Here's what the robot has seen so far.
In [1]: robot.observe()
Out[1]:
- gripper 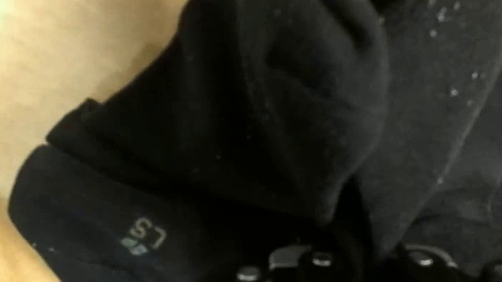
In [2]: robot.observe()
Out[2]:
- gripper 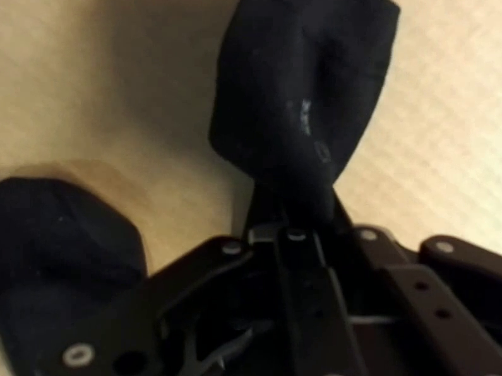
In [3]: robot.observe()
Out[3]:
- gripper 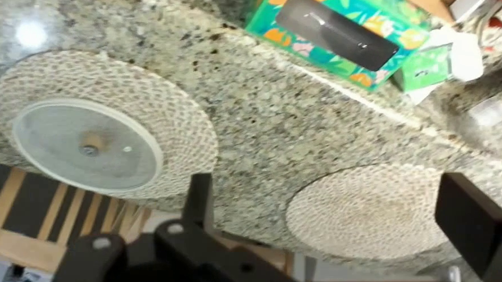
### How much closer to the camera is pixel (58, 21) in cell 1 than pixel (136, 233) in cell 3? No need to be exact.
94 centimetres

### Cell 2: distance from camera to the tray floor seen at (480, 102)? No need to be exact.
Approximately 17 centimetres

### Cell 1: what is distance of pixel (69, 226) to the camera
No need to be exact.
Approximately 16 centimetres

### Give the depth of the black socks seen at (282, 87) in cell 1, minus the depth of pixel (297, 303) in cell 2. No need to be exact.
4 centimetres

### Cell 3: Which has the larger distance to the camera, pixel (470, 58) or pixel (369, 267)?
Pixel (369, 267)

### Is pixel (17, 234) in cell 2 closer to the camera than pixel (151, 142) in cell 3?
Yes

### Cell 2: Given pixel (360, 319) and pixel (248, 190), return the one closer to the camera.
Pixel (360, 319)

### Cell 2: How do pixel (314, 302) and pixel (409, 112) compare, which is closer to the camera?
Pixel (314, 302)

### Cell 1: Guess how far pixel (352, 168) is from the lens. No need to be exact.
Approximately 13 centimetres

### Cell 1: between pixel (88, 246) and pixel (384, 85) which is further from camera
Pixel (88, 246)

